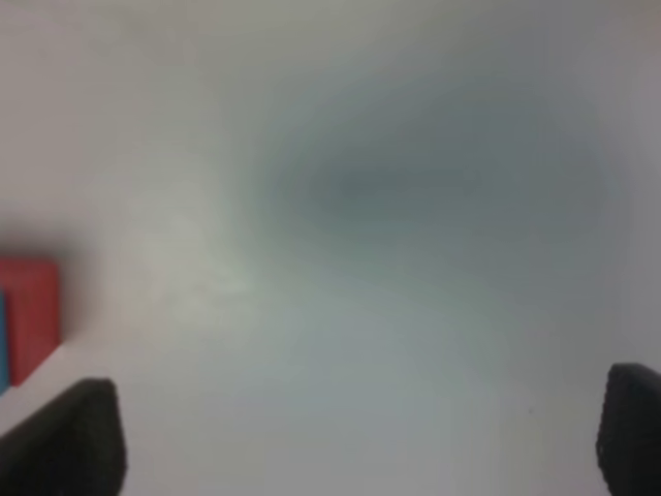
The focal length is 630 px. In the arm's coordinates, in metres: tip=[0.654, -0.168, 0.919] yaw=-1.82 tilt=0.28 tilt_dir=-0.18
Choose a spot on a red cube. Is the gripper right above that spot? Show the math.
Red cube: pixel (30, 311)
Spot straight below the gripper: (333, 277)
Offset right in the picture ≈ -0.114 m
Offset up in the picture ≈ -0.009 m
Picture right, in the arm's axes = (cos(yaw), sin(yaw)) = (cos(-1.82), sin(-1.82)) = (-0.247, -0.969)
Picture up, in the arm's axes = (-sin(yaw), cos(yaw)) = (0.969, -0.247)
Move = offset right × picture right + offset up × picture up = -0.114 × (-0.247, -0.969) + (-0.009) × (0.969, -0.247) = (0.019, 0.113) m
Goal = tip + move = (0.654, -0.168) + (0.019, 0.113) = (0.673, -0.055) m
Length of the move = √(0.019² + 0.113²) = 0.115 m
Lined up (within 0.02 m)? 0.115 ≥ 0.02, so no
